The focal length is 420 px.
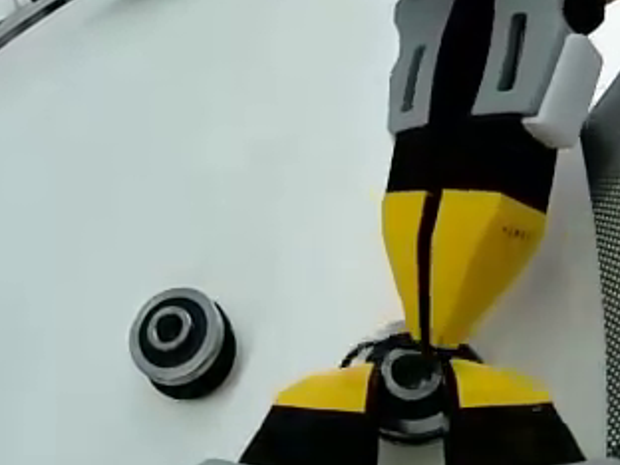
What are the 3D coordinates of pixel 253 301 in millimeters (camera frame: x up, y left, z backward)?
(-29, 25, -180)

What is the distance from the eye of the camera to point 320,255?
18.9 centimetres

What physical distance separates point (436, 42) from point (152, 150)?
8.48 inches

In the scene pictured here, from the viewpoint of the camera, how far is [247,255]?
0.650ft

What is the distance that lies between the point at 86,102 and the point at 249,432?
0.363 meters

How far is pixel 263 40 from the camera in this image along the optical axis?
37.1 cm

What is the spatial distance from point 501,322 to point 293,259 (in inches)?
3.68

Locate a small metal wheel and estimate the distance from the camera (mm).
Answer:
[412,392], 124 mm

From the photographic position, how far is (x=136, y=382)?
16.5 cm

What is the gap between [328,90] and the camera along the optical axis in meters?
0.282

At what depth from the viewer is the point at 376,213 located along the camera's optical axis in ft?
0.650

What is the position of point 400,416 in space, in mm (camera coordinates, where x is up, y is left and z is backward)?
(-59, -25, -124)

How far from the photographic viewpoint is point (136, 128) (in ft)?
1.002

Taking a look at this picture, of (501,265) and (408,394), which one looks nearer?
(501,265)

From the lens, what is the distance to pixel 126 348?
0.177 m

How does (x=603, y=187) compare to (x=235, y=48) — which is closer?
(x=603, y=187)

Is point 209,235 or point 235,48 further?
point 235,48

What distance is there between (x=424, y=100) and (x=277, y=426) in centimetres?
10.6
